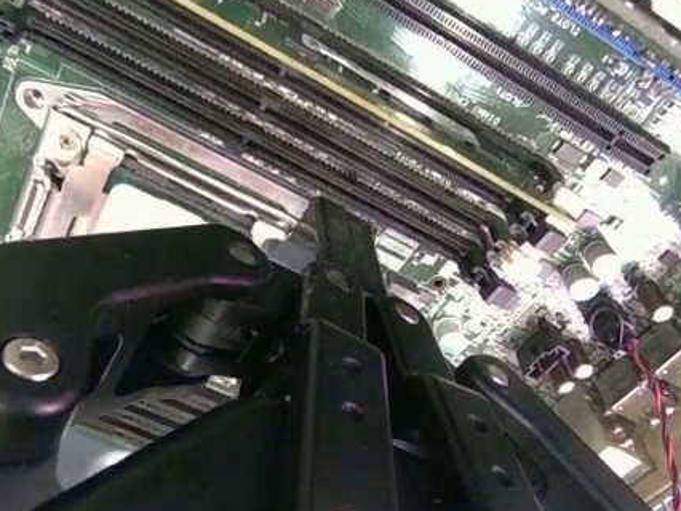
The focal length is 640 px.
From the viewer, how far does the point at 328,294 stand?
0.12 metres

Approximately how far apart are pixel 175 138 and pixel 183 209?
2.0 cm

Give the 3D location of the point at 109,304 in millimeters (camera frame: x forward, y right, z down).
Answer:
(84, -32, 7)

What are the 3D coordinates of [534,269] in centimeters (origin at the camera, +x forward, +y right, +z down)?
(17.5, 5.2, 0.4)

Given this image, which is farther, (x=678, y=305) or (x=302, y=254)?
(x=678, y=305)

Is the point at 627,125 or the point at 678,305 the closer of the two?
the point at 627,125

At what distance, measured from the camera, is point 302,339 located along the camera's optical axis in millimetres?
97

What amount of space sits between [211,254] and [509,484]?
0.06 metres

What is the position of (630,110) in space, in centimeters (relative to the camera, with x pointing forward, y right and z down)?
(17.1, 7.5, -3.7)

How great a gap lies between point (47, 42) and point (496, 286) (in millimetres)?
133

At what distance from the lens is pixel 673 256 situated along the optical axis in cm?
19.5

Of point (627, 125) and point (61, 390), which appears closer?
point (61, 390)

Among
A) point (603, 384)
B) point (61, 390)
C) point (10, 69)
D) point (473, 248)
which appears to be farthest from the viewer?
point (603, 384)

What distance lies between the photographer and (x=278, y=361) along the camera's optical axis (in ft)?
0.34

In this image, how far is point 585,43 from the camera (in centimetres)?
16.1

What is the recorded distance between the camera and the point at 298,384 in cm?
8.7

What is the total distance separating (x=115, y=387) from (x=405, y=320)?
2.28 inches

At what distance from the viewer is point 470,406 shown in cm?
9.8

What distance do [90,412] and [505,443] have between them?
2.44 inches

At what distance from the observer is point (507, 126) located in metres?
0.17

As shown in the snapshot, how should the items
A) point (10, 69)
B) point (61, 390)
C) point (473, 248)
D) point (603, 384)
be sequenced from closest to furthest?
point (61, 390) < point (10, 69) < point (473, 248) < point (603, 384)

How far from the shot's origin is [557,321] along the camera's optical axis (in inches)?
8.19

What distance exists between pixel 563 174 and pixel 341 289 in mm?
90
